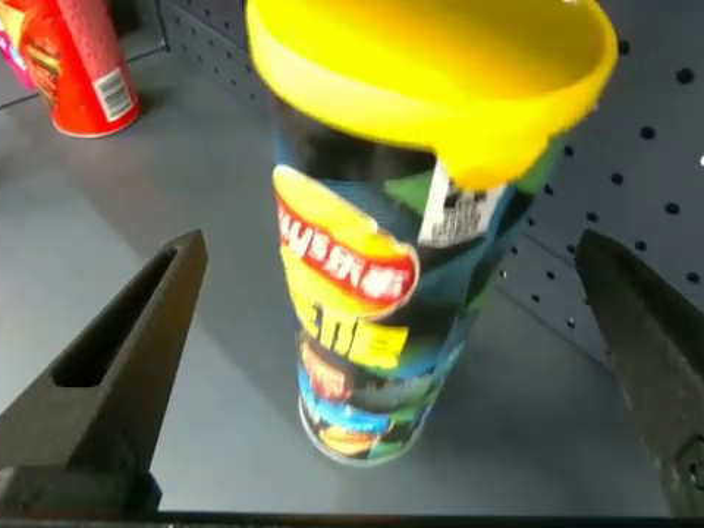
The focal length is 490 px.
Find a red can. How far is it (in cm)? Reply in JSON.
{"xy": [62, 31], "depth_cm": 30.3}
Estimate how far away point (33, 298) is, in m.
0.279
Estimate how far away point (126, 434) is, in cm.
8.2
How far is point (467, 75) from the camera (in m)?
0.073
